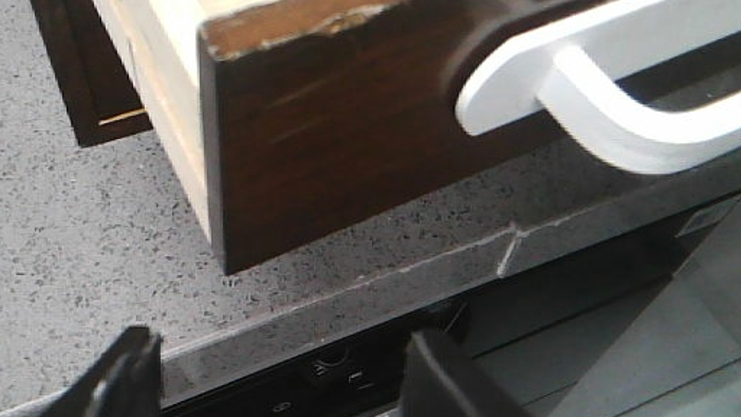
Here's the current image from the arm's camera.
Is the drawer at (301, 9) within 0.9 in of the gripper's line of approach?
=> no
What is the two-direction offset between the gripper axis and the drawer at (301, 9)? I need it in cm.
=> right by 0.3 cm / up by 5.5 cm
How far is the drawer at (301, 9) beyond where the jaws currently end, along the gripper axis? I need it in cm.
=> 3.0 cm
